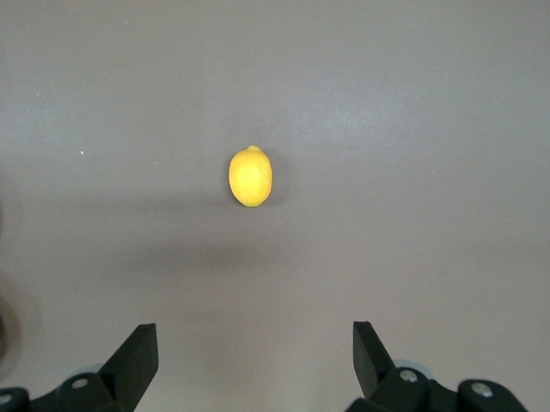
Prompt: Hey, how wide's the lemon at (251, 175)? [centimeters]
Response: 6.4 centimeters

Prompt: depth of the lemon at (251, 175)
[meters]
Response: 0.485 meters

